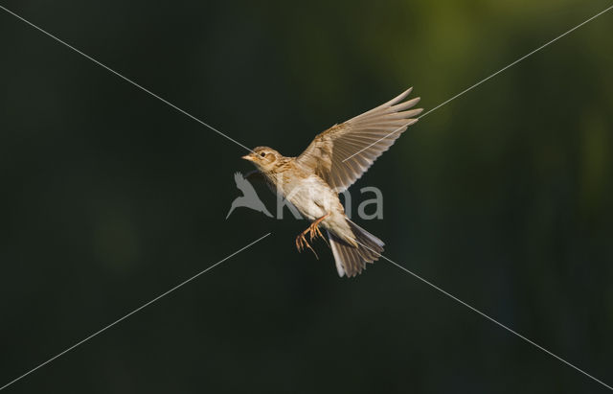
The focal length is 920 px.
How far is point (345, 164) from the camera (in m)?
0.96
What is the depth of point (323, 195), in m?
0.93
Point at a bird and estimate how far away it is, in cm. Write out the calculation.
Position in the image: (336, 177)
Edge pixels: (300, 250), (411, 87)
Apparent size = √((411 - 300)² + (250 - 87)²) = 197 px
Real size ≈ 20.0 cm
Distance = focal length · real size / apparent size = 920 · 20.0 / 197 = 93.4 cm
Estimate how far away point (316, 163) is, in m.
0.96
